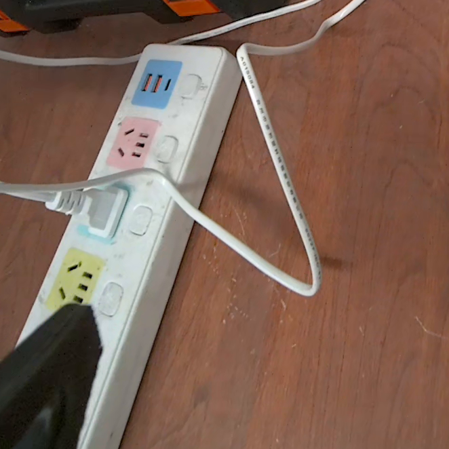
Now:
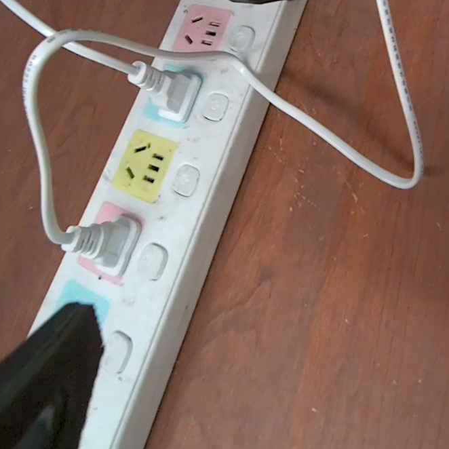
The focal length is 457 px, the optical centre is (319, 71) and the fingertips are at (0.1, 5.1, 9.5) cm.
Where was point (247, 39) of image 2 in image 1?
[171, 149]
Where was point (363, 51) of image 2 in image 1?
[288, 150]
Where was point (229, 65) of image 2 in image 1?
[152, 178]
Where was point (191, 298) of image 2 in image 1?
[117, 425]
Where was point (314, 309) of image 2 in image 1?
[246, 430]
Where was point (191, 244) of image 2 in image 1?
[113, 367]
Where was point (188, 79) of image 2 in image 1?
[114, 194]
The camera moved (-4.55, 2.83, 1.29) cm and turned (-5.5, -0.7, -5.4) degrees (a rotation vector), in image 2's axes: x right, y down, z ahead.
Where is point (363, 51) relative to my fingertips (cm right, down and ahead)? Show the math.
Same point in image 1: (288, 150)
Lens distortion: small
Corrected for the turn = (288, 150) rotated by (5.5, 0.7, 5.4) degrees = (289, 102)
Disparity in x = 289 - 363 = -74 px
Pixels from centre = 289 - 319 = -30 px
Depth = (focal length * move right - pixels from centre * move ahead) / disparity = (457 * (-4.55) - (-30) * 1.29) / (-74) = (-2079.35 - (-38.7)) / (-74) = -2040.65 / (-74) = 27.6 cm
Right of the camera = (x - centre x) * depth / focal length = (363 - 319) * 27.6 / 457 = 2.7 cm
Down from the camera = (y - centre y) * depth / focal length = (51 - 71) * 27.6 / 457 = -1.2 cm
From the fingertips = (right, down, depth) - fingertips = (2.7, -1.2, 27.6) - (0.1, 5.1, 9.5) = (2.6, -6.3, 18.1) cm
Between the fingers? no
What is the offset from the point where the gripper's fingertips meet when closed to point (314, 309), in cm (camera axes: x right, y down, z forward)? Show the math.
Same point in image 1: (246, 430)
Lens distortion: small
Corrected for the turn = (246, 430) rotated by (5.5, 0.7, 5.4) degrees = (227, 356)
Disparity in x = 227 - 314 = -87 px
Pixels from centre = 227 - 319 = -92 px
Depth = (focal length * move right - pixels from centre * move ahead) / disparity = (457 * (-4.55) - (-92) * 1.29) / (-87) = (-2079.35 - (-118.68)) / (-87) = -1960.67 / (-87) = 22.5 cm
Right of the camera ≈ -0.2 cm
Down from the camera ≈ 10.9 cm
From the fingertips = (right, down, depth) - fingertips = (-0.2, 10.9, 22.5) - (0.1, 5.1, 9.5) = (-0.3, 5.8, 13.0) cm
Between the fingers? no
